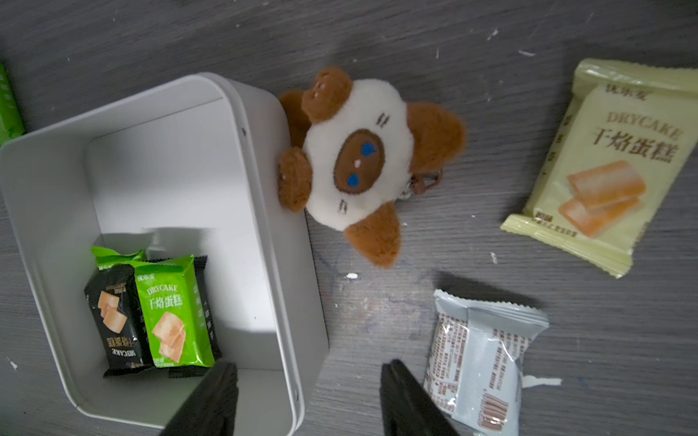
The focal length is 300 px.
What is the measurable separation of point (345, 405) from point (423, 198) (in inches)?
5.90

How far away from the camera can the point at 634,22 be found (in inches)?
5.56

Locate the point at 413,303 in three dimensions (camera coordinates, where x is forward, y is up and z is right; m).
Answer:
(0.193, -0.049, 0.038)

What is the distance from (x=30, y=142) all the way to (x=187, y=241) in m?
0.11

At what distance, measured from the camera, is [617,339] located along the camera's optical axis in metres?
0.17

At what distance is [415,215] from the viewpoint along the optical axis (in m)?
0.18

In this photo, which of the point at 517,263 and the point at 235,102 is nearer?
the point at 235,102

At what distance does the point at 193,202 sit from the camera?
20.7 cm

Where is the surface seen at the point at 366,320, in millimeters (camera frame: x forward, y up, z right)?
(203, -63, 10)

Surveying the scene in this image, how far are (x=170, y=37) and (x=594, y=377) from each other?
0.32 m

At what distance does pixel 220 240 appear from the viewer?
0.21 meters

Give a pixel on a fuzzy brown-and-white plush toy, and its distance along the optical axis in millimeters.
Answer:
[346, 152], 144 millimeters

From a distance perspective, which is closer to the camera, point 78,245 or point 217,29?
point 217,29

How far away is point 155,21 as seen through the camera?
190 mm

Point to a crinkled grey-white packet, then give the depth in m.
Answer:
(479, 363), 0.175 m

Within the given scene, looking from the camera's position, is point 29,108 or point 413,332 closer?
point 413,332

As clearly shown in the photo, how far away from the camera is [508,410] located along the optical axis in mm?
176

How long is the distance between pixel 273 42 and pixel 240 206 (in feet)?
0.33

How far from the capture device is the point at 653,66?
144mm
